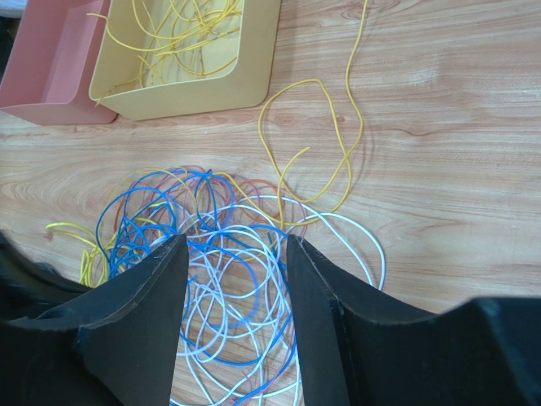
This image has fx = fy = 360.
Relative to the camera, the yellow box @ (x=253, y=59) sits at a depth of 0.303 m.
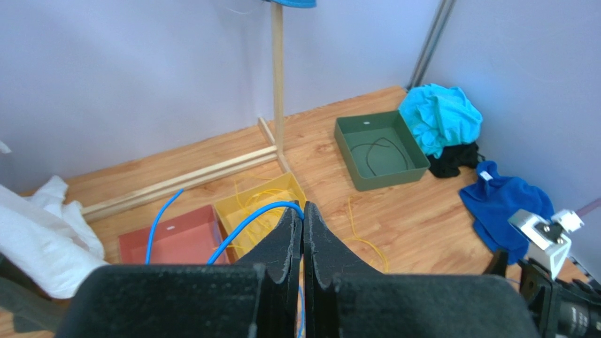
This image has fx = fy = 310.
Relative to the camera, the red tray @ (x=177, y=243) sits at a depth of 0.642 m.
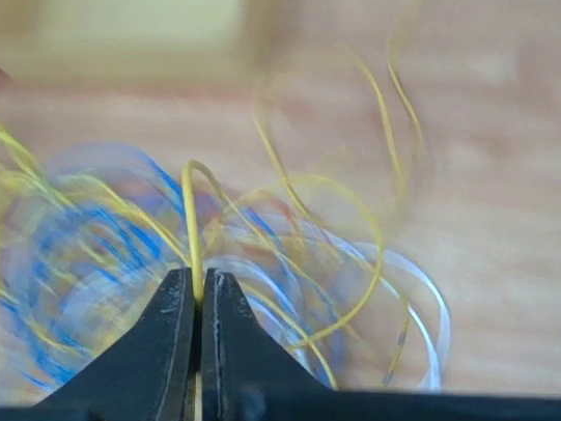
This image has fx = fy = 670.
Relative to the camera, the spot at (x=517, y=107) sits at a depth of 0.370 m.
